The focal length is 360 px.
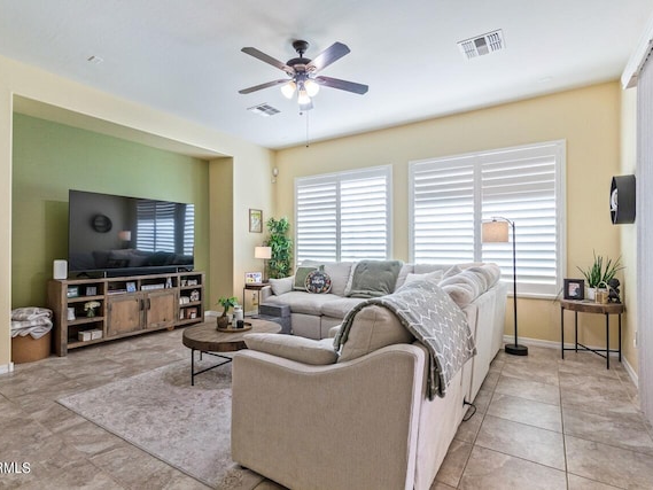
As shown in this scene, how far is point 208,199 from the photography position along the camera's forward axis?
20.0ft

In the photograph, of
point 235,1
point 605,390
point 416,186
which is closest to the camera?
point 235,1

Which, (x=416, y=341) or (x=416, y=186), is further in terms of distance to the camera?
(x=416, y=186)

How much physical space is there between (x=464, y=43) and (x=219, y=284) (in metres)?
4.74

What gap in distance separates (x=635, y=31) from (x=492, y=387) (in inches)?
125

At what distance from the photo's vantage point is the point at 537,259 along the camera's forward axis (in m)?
4.32

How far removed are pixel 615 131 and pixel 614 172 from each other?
17.5 inches

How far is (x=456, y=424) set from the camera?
2.22 m

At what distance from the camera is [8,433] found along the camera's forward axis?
2233mm

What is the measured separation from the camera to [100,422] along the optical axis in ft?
7.83

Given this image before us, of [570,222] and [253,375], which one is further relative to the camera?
[570,222]

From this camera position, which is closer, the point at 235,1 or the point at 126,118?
the point at 235,1

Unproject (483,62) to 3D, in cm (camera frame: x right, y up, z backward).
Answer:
(151, 176, -348)

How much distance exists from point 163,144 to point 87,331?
267cm

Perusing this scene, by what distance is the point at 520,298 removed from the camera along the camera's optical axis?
4.48 m

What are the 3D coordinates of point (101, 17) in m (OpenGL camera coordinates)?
(-1.74, 1.76, -2.70)

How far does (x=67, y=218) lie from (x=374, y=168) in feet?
13.9

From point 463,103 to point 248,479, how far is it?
14.8ft

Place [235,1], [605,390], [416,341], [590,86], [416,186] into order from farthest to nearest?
1. [416,186]
2. [590,86]
3. [605,390]
4. [235,1]
5. [416,341]

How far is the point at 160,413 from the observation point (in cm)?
255

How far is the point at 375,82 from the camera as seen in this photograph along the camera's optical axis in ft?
12.7

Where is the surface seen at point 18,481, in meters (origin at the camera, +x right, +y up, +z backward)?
(-1.59, -1.22, -1.79)

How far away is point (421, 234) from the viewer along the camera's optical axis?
509 centimetres
